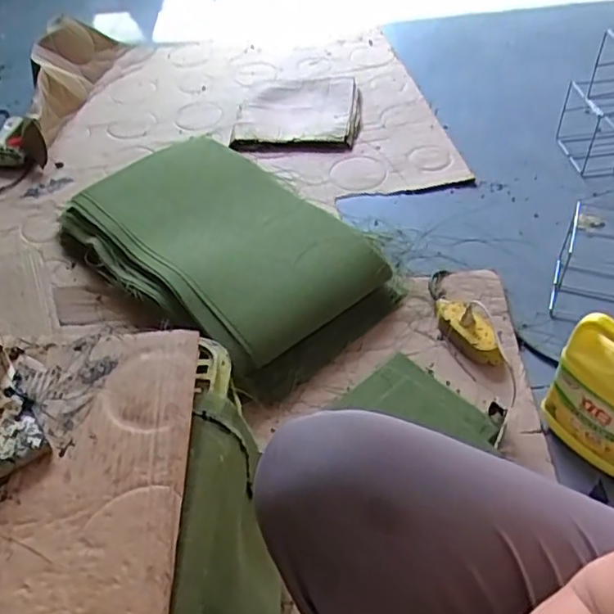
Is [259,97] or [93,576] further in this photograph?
[259,97]

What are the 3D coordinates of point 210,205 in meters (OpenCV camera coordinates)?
(-0.180, -0.189, 1.167)

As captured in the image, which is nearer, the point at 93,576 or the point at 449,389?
the point at 93,576

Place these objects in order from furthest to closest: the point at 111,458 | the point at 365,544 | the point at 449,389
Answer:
the point at 449,389 → the point at 111,458 → the point at 365,544

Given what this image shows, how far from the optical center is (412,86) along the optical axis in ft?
5.14

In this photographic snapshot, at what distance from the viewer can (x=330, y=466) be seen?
1.265ft

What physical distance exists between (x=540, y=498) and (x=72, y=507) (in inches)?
14.36

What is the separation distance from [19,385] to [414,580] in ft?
1.36

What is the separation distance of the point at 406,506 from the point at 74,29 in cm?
159.3

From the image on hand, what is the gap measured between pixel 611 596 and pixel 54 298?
102.3cm

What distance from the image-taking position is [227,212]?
3.757ft

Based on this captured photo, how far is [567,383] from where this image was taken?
814 mm

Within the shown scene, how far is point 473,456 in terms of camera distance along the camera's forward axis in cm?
43.8

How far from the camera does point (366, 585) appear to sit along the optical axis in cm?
38.1

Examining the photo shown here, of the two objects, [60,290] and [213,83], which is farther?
[213,83]

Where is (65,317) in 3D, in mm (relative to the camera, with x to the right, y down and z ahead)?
(-426, 18, 1099)

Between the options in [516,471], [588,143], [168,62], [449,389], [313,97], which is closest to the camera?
[516,471]

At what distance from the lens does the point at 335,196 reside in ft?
4.23

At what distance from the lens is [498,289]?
1076mm

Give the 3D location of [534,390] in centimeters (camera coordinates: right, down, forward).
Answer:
(34.7, 12.8, 95.3)

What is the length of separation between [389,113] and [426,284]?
1.843ft

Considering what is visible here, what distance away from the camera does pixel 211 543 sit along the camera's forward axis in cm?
55.2

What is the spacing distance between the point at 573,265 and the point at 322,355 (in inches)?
18.35
